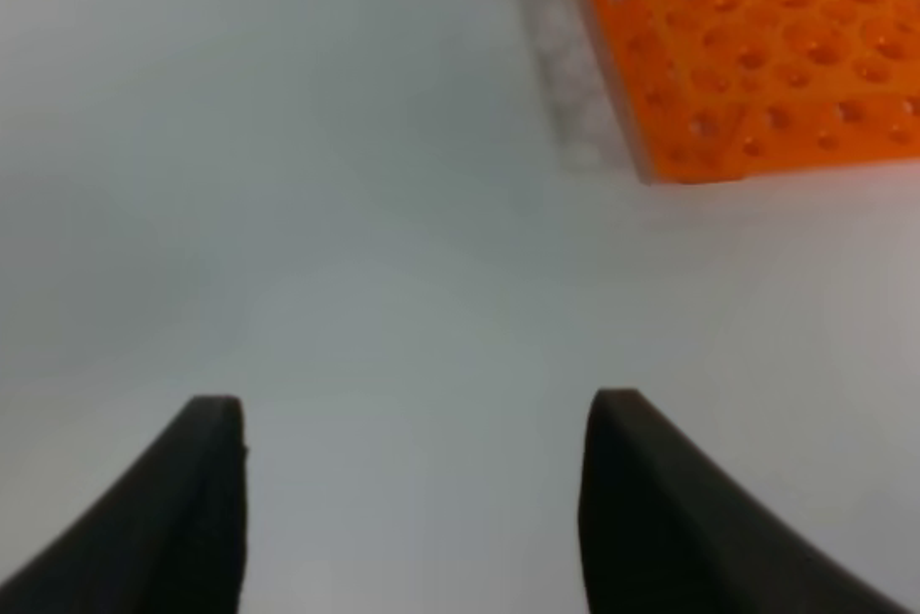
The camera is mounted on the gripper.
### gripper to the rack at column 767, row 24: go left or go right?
right

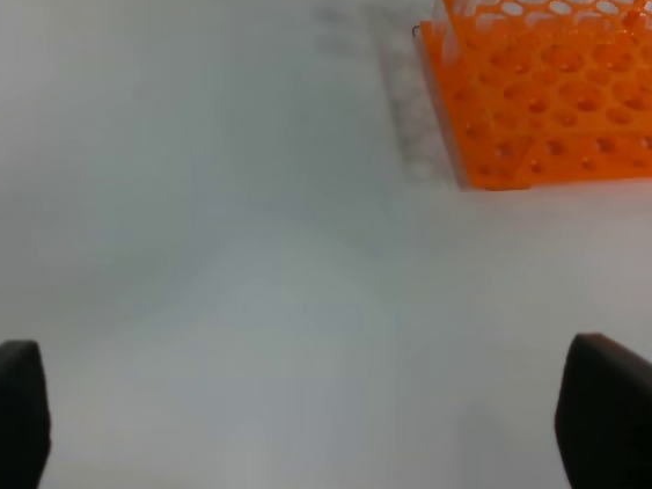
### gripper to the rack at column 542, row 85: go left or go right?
right

